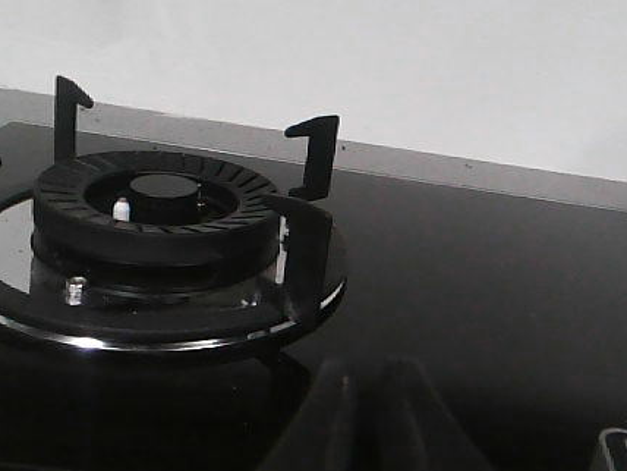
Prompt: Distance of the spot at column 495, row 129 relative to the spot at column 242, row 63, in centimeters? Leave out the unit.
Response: 21.5

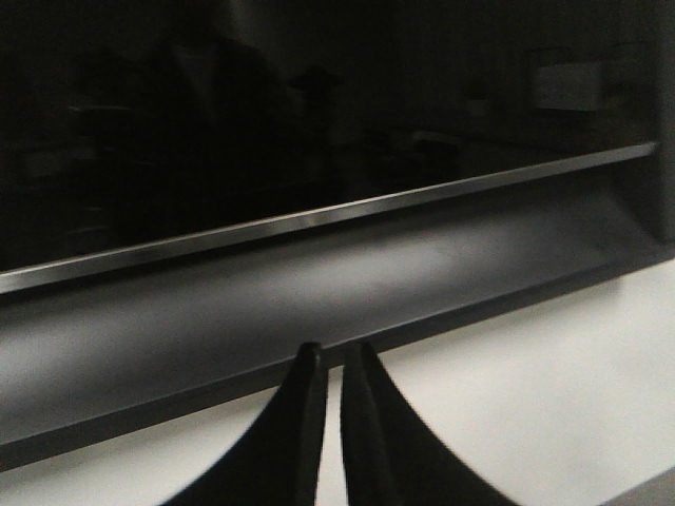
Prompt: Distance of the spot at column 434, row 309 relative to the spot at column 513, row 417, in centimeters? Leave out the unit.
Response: 21.4

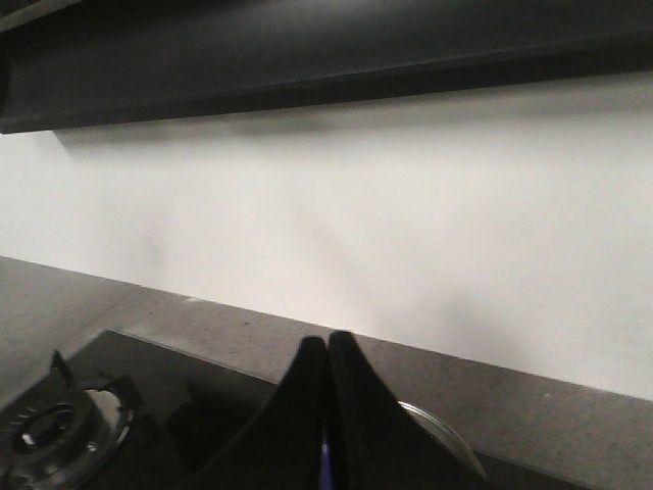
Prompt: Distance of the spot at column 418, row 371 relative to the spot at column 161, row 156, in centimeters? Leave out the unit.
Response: 40.2

